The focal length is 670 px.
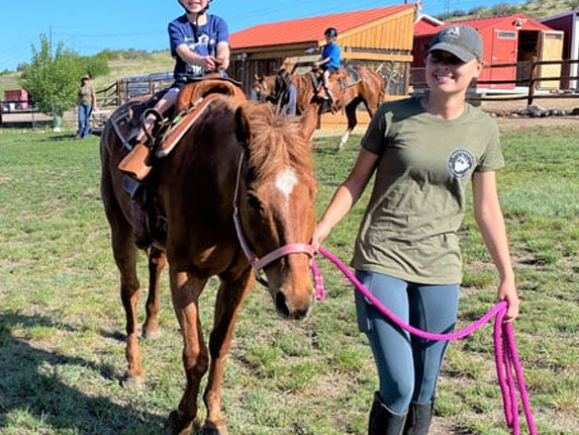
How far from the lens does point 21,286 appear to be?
6.39 meters

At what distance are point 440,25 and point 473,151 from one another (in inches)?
1308

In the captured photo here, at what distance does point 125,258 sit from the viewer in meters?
4.91

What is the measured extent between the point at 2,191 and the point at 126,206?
8.40m

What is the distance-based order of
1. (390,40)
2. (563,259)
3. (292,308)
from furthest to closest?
1. (390,40)
2. (563,259)
3. (292,308)

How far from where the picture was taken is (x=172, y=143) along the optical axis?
3.58 m

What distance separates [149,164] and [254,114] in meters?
1.11

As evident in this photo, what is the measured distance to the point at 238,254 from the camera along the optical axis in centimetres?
343

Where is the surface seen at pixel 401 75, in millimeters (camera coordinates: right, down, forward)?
(3849, -4911, 23521)

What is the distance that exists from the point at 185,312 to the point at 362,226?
1.12m

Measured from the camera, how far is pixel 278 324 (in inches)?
214

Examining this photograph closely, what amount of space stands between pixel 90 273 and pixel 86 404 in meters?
2.98

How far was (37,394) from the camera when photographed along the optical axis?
163 inches

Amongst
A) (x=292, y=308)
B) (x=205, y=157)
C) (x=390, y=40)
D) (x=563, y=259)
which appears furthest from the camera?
(x=390, y=40)

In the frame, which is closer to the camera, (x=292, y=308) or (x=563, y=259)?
(x=292, y=308)

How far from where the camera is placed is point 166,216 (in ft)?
12.4

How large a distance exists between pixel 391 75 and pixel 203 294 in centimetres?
1829

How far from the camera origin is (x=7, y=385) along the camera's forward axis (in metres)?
4.23

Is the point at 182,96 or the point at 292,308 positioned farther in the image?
the point at 182,96

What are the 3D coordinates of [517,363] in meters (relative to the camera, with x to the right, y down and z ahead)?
(0.94, 0.61, 2.86)

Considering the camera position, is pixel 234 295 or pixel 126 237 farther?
pixel 126 237

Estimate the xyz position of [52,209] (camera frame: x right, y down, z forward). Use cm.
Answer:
(-370, -12, 1012)

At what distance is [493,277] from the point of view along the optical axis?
20.9 ft
